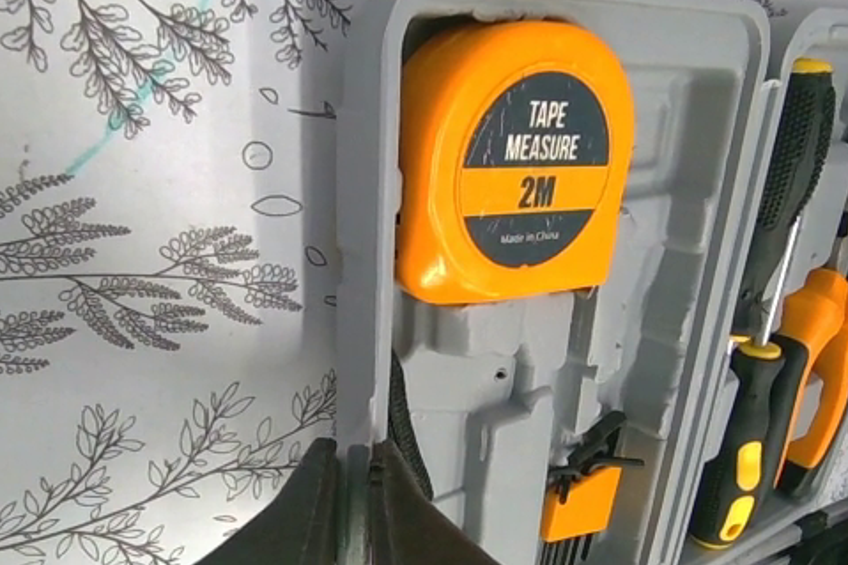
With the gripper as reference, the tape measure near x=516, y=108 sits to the right.
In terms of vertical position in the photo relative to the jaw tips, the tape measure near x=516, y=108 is further up.
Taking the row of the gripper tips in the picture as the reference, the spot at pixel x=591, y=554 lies below it.
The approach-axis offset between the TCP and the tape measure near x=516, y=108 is 4.4 cm.
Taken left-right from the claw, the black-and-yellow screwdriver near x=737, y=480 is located 13.8 cm right.
